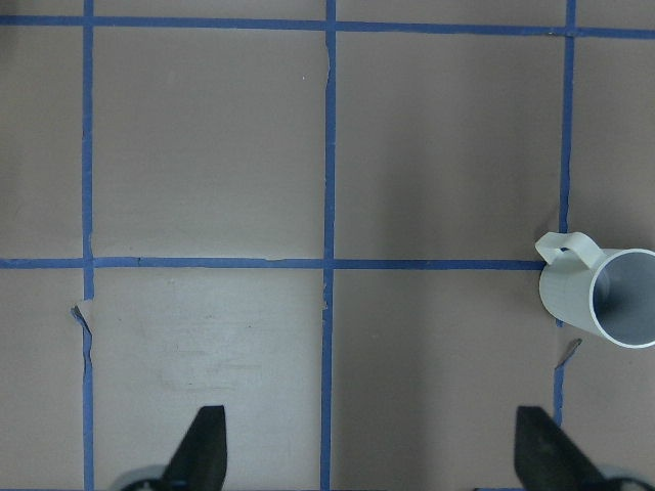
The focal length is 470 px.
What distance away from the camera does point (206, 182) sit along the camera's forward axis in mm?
476

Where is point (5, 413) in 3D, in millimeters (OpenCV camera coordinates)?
(-332, 172, 478)

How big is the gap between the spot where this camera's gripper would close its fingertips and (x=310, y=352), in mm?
330

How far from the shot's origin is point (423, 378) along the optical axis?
0.49 meters

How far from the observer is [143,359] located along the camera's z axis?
0.48m

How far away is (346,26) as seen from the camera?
0.47m

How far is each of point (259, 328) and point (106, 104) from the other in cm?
27.1

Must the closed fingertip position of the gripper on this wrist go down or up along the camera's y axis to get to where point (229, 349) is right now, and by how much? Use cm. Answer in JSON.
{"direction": "down", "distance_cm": 4.8}

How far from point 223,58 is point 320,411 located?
1.217 ft

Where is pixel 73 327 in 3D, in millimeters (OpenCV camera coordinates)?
(-261, 84, 477)

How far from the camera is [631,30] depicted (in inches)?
19.02

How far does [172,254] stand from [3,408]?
0.23 metres

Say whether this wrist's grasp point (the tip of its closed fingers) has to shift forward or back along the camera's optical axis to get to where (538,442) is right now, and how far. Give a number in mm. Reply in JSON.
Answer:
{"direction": "back", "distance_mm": 32}

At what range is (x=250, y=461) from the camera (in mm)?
487

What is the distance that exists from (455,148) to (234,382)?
328 mm

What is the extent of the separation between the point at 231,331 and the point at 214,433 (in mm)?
358

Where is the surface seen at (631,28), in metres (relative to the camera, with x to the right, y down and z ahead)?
(0.308, -0.223, 0.483)

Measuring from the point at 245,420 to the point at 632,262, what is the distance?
401 mm

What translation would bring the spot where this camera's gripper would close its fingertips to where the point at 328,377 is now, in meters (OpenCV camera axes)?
(-0.016, 0.079, 0.326)

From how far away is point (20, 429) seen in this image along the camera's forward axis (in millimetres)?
479

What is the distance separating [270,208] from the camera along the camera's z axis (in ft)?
1.57

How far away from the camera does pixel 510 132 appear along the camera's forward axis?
0.48 meters
